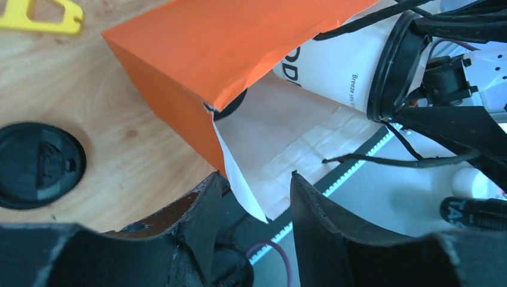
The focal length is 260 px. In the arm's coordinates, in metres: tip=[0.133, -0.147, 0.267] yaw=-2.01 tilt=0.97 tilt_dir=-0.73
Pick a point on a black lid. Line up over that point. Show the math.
Black lid: at (43, 158)
Spot straight below the gripper: (188, 160)
Error right in the picture ≈ -0.164 m
Error up in the picture ≈ 0.004 m
Picture right, in the arm's axes = (cos(yaw), sin(yaw)) = (cos(-2.01), sin(-2.01)) = (-0.425, -0.905)
Picture up, in the arm's axes = (-sin(yaw), cos(yaw)) = (0.905, -0.425)
Move = error right * picture right + error up * picture up = -0.164 * (-0.425, -0.905) + 0.004 * (0.905, -0.425) = (0.073, 0.147) m
New position = tip + move = (0.133, -0.147) + (0.073, 0.147) = (0.206, 0.000) m
Length of the move = sqrt(0.073^2 + 0.147^2) = 0.164 m
Lined up before the move (within 0.02 m)? 0.164 >= 0.02, so no
